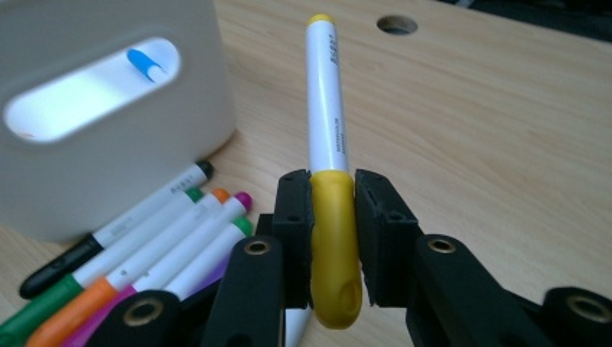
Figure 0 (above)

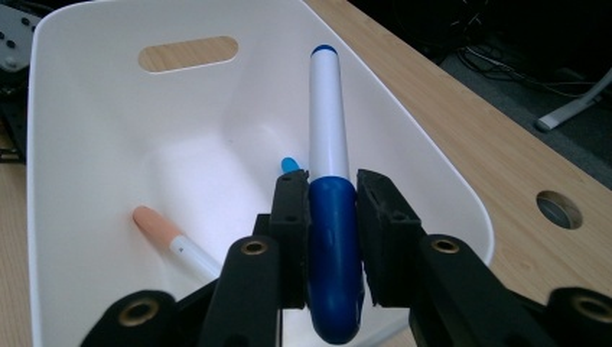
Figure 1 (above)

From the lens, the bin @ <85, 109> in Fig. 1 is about 22 cm away.
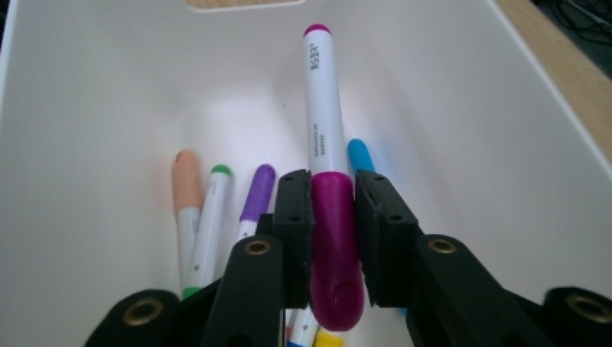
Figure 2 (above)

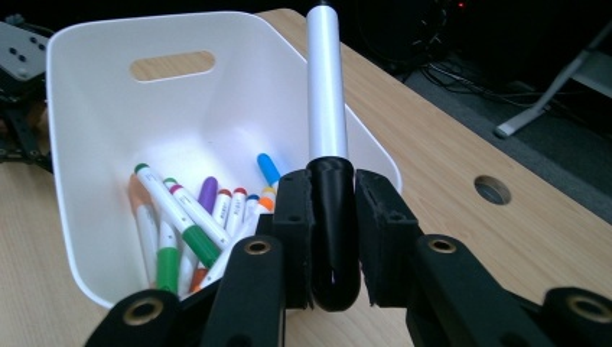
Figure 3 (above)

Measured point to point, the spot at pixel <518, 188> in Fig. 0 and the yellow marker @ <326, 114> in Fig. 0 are 19 cm apart.
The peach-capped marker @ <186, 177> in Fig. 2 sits 22 cm from the camera.
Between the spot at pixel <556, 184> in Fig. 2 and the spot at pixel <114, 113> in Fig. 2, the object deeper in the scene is the spot at pixel <114, 113> in Fig. 2.
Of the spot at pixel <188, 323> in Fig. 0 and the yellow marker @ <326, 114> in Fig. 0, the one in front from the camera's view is the spot at pixel <188, 323> in Fig. 0.
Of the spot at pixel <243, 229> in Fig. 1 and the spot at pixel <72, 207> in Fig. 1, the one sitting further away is the spot at pixel <243, 229> in Fig. 1.
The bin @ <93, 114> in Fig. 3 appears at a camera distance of 28 cm.
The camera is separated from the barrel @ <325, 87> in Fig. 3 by 12 cm.
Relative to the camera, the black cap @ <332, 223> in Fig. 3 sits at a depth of 9 cm.
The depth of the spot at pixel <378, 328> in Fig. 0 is 18 cm.
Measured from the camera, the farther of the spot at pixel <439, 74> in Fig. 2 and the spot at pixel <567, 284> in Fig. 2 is the spot at pixel <439, 74> in Fig. 2.
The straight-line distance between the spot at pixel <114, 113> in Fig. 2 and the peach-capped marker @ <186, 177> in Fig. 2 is 7 cm.
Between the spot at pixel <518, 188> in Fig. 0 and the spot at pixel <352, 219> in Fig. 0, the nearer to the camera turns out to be the spot at pixel <352, 219> in Fig. 0.
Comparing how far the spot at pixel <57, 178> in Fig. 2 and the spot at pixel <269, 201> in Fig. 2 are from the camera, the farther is the spot at pixel <269, 201> in Fig. 2.
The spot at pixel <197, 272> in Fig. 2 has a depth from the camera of 20 cm.
